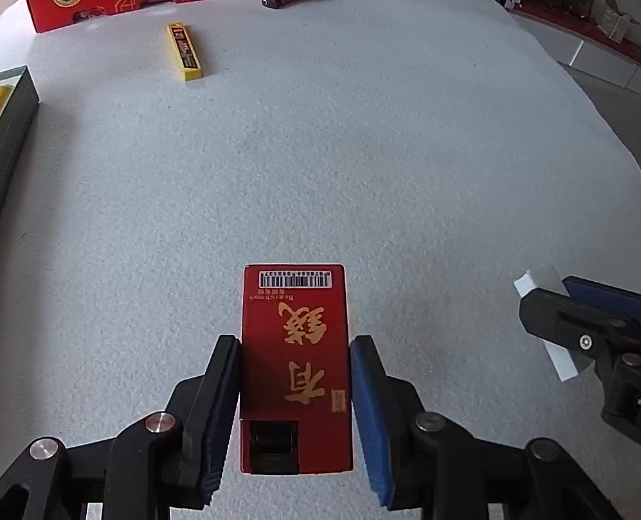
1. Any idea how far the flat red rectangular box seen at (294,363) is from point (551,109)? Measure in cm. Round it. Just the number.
38
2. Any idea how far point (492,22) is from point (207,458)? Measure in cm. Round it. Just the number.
58
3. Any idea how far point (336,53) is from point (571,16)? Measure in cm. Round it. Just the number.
203
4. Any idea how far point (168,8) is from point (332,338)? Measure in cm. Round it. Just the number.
39
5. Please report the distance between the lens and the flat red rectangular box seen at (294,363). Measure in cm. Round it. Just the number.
12
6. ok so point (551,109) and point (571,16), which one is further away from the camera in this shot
point (571,16)
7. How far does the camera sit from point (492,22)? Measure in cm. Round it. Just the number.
44
